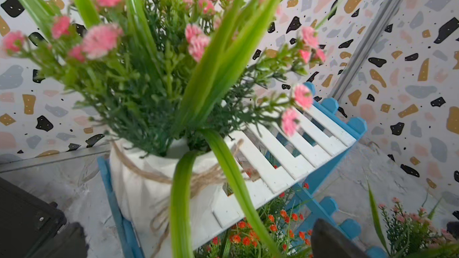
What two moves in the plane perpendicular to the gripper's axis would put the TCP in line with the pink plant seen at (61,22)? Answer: Left by 5.2 centimetres, then up by 7.6 centimetres
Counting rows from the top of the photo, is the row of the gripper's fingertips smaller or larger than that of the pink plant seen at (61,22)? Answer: Larger
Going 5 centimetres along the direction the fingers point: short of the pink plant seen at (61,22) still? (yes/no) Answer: No
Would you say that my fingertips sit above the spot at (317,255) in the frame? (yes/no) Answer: Yes
